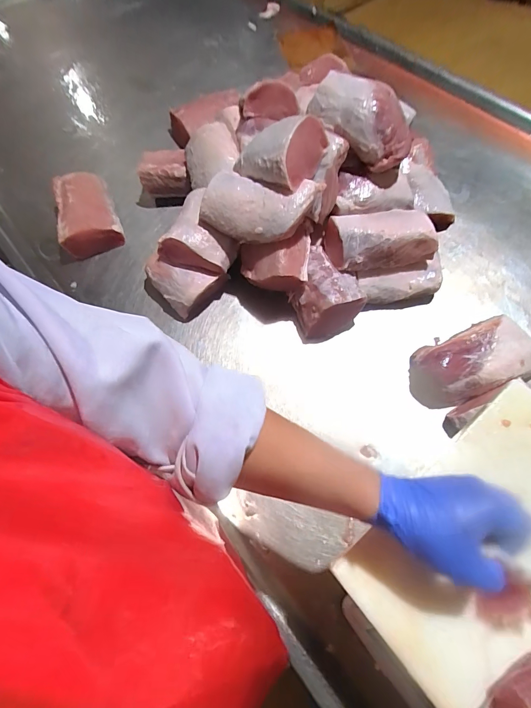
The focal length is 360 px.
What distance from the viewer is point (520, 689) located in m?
0.281

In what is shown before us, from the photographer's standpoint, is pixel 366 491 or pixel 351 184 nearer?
pixel 366 491

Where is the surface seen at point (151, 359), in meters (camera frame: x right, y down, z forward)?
(-0.090, 0.004, 0.284)

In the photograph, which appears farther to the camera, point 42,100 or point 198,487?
point 42,100

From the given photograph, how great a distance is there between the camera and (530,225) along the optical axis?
0.783 meters

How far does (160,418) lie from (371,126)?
0.667 meters

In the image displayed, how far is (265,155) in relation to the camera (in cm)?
57.7

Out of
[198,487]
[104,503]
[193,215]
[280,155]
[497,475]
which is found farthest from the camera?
[193,215]

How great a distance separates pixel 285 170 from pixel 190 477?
19.15 inches

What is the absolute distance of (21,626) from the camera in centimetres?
15.2

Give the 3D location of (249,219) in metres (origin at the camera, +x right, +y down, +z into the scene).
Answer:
(-0.027, -0.225, 0.600)

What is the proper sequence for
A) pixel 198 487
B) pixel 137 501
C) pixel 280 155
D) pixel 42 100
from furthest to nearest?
pixel 42 100
pixel 280 155
pixel 198 487
pixel 137 501

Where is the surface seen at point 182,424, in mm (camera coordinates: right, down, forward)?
(-71, 61, 310)

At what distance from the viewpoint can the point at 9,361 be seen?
0.208 meters

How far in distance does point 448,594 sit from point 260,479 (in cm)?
21.0

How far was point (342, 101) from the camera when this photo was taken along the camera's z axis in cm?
67.6

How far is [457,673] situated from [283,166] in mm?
641

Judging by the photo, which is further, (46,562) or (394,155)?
(394,155)

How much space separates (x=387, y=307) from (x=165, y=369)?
1.678 ft

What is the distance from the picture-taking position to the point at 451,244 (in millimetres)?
753

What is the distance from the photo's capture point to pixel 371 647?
0.432 metres

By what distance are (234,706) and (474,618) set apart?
0.732ft

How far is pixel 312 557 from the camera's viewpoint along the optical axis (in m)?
0.519
